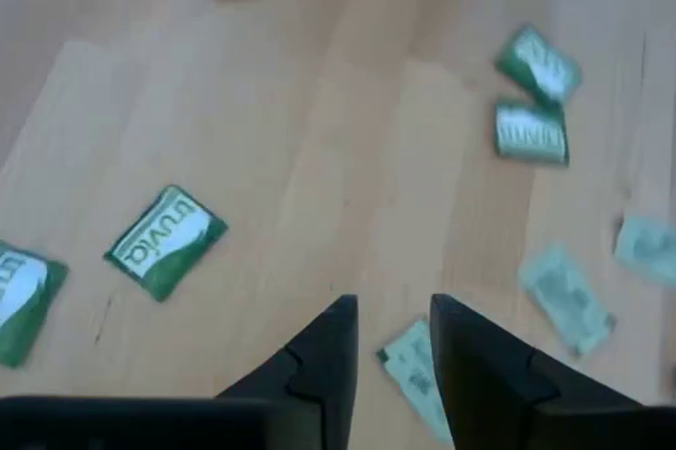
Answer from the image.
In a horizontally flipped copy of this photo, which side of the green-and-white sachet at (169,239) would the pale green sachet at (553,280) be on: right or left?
Left
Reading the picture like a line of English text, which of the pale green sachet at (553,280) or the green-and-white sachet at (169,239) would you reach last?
The pale green sachet
